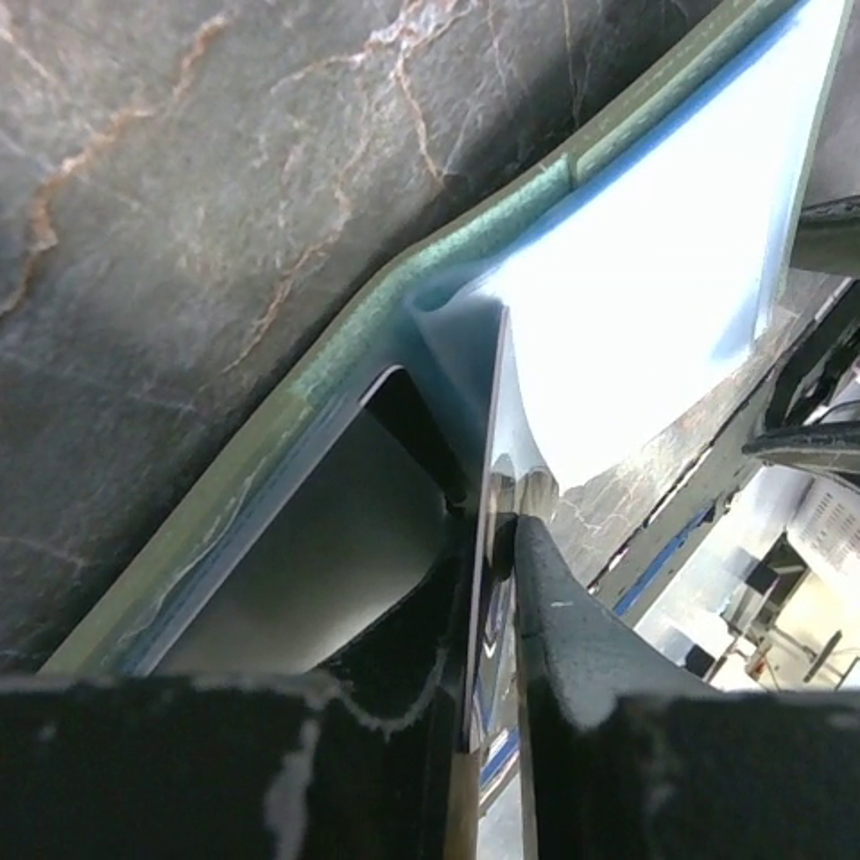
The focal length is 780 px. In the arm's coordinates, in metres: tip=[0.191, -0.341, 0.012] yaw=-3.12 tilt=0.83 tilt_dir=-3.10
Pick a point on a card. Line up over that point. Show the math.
Card: at (498, 432)
Spot straight below the gripper: (469, 508)
Gap right in the picture: about -0.001 m
Gap up in the picture: about 0.031 m
Picture right, in the arm's axes = (cos(yaw), sin(yaw)) = (cos(-3.12), sin(-3.12)) = (-1.000, -0.022)
Picture up, in the arm's axes = (-sin(yaw), cos(yaw)) = (0.022, -1.000)
Move = gap right * picture right + gap up * picture up = -0.001 * (-1.000, -0.022) + 0.031 * (0.022, -1.000) = (0.002, -0.031) m
Goal = tip + move = (0.191, -0.341) + (0.002, -0.031) = (0.193, -0.372) m
Distance to move = sqrt(0.002^2 + (-0.031)^2) = 0.031 m
Lined up already (within 0.02 m)? 0.031 >= 0.02, so no
